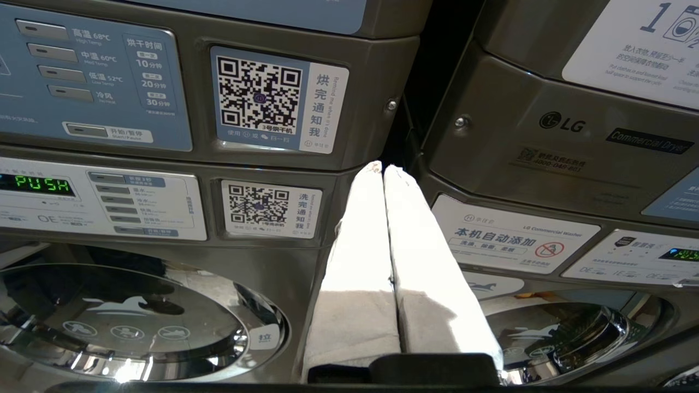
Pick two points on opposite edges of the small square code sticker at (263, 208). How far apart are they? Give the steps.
True size: about 9.8 cm
Edges: (224, 206), (319, 213)
Size in pixels = sqrt((319 - 224)^2 + (213 - 206)^2) = 95 px
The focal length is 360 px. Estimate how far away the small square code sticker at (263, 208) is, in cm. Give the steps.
Depth = focal length * true size / size in pixels = 360 * 9.8 / 95 = 37.1 cm
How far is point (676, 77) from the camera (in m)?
0.258
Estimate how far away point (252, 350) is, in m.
0.675
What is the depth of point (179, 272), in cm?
48.1
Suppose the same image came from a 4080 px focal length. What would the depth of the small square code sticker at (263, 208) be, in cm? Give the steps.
Depth = focal length * true size / size in pixels = 4080 * 9.8 / 95 = 420.9 cm
